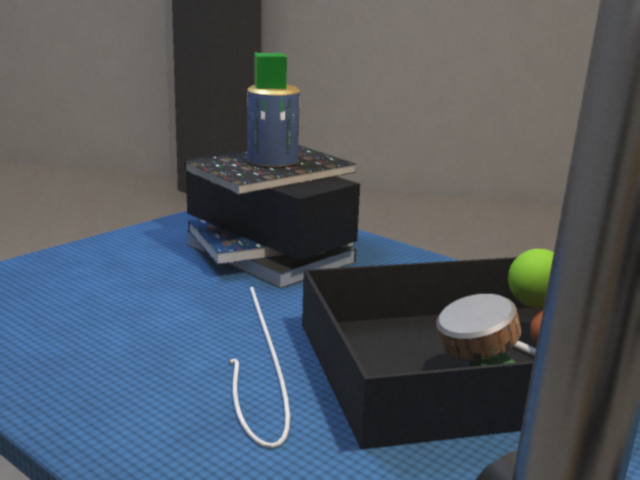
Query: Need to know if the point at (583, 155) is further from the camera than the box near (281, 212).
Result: Nope.
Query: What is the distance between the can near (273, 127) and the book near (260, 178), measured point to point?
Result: 8 cm.
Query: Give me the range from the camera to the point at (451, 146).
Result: 384 cm.
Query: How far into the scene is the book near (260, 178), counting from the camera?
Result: 105 cm.
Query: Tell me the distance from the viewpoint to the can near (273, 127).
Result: 108 cm.
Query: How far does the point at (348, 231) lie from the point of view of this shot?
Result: 111 cm.
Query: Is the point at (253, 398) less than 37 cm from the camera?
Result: Nope.
